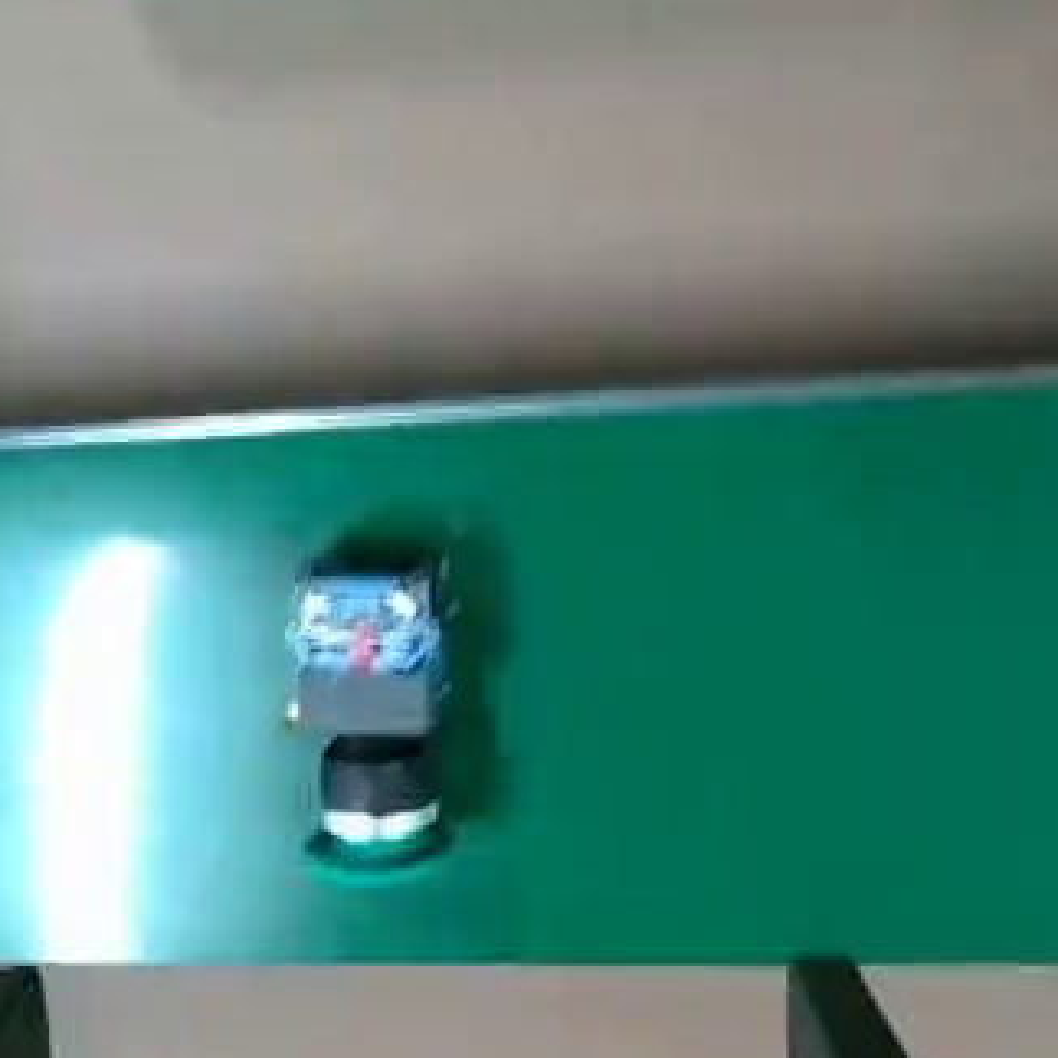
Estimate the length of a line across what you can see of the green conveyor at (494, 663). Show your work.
Real size ≈ 14.9 cm
Opposite edges: (494, 407), (494, 958)
Size in the image = 958 - 407 = 551 px
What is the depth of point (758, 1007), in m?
0.41
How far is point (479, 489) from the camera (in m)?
0.32
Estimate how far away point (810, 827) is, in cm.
32.3
